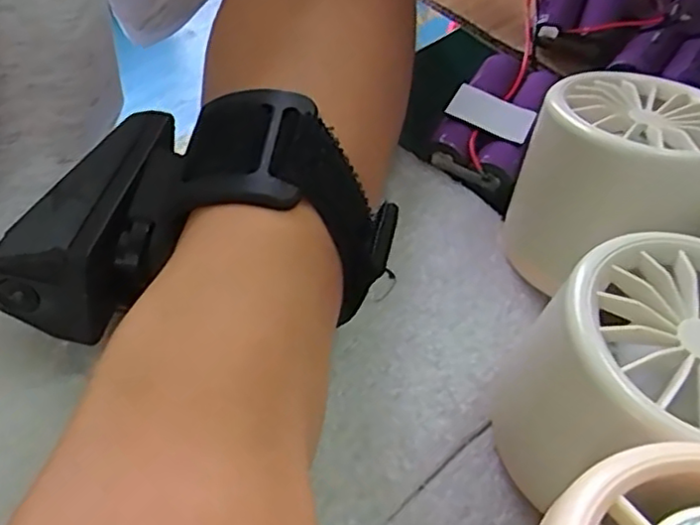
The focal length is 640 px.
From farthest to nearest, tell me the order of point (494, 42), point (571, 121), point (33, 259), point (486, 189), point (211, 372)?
1. point (494, 42)
2. point (486, 189)
3. point (571, 121)
4. point (33, 259)
5. point (211, 372)

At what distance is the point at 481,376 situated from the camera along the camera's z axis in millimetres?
185

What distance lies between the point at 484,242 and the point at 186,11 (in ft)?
0.463

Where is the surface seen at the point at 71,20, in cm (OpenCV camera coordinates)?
(-8.4, -7.3, 18.6)

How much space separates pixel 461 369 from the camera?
0.186 m

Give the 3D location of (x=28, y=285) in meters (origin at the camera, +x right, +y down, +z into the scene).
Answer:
(-0.078, 0.006, 0.151)

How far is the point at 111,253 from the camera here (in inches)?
6.26

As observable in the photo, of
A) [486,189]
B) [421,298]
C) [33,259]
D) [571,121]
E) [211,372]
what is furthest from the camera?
[486,189]

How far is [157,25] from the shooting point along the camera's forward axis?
23.9 centimetres

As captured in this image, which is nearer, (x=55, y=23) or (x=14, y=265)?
(x=14, y=265)

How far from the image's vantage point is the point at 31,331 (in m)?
0.173

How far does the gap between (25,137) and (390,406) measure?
0.150 meters

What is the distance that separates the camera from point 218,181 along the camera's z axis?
5.42 inches

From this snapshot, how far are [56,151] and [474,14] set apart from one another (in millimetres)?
208

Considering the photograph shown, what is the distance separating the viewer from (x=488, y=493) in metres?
0.165

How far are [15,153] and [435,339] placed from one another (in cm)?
15.5

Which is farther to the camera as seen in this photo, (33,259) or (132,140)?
(132,140)

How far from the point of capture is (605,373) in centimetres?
12.7

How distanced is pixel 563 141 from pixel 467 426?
82 mm

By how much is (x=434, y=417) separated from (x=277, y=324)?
0.229 ft

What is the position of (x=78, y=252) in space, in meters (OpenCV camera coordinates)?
(-0.064, -0.002, 0.146)

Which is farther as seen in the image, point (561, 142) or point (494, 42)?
point (494, 42)

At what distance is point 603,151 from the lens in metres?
0.170
